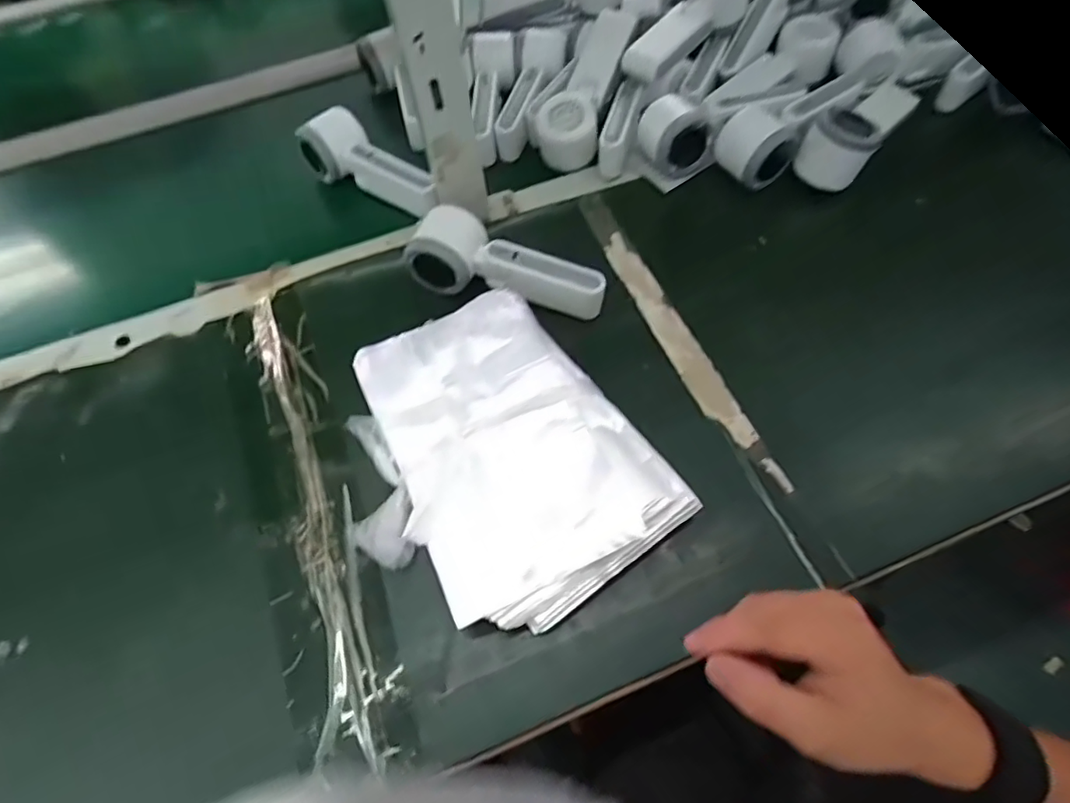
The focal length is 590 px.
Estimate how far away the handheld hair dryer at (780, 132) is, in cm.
56.2
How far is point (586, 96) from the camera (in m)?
0.560
